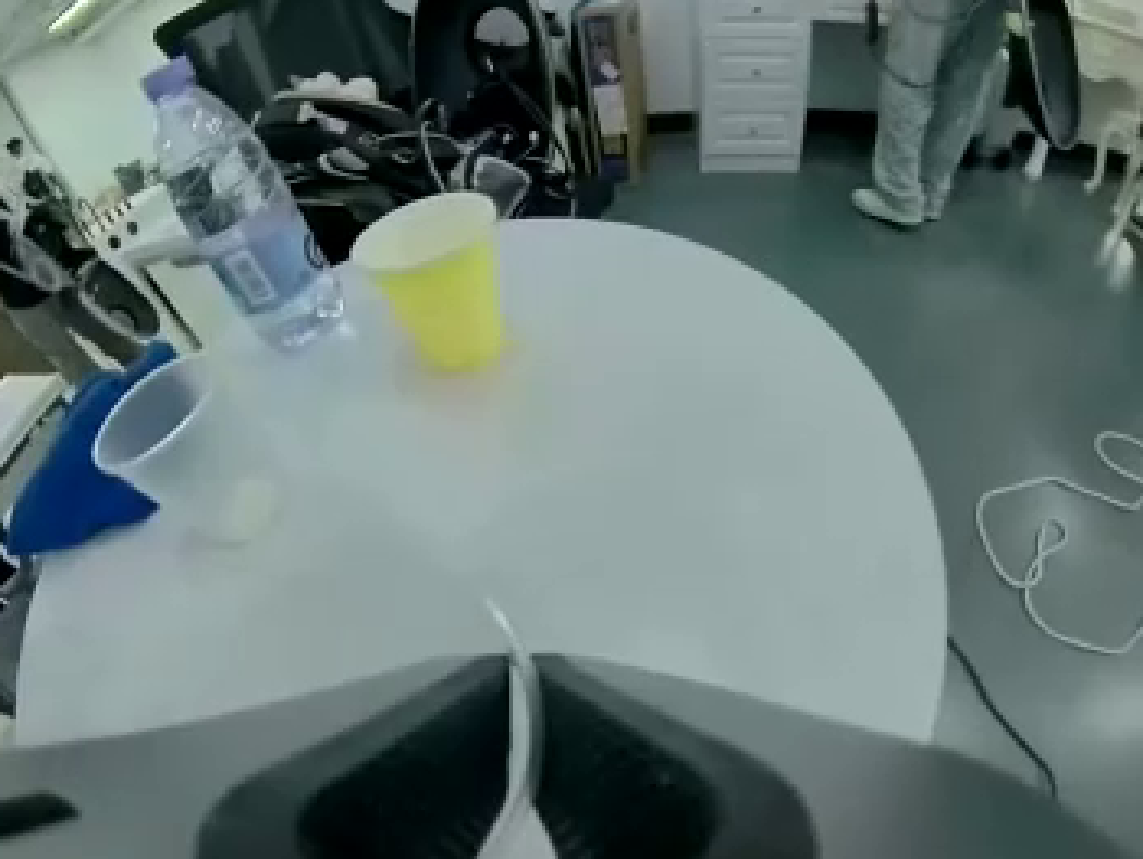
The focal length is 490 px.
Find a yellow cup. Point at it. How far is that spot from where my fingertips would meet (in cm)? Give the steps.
Where the fingertips would meet: at (490, 642), depth ≈ 10.7 cm
Yellow cup: at (439, 285), depth ≈ 21.8 cm
Forward = object depth - fingertip depth = 21.8 - 10.7 = 11.1 cm
Right of the fingertips ≈ -3.0 cm
Down from the fingertips ≈ -11.1 cm
Straight-line distance = sqrt(forward^2 + right^2 + down^2) = sqrt(11.1^2 + (-3.0)^2 + (-11.1)^2) = 16.0 cm
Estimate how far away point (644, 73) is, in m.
1.924
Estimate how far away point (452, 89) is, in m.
0.896
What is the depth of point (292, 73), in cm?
76.6
